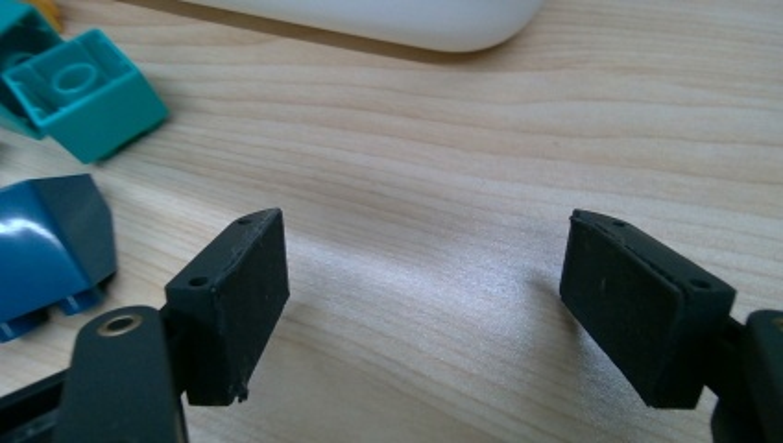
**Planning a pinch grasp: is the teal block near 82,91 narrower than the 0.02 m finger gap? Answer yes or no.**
No

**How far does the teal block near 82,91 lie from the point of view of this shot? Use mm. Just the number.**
122

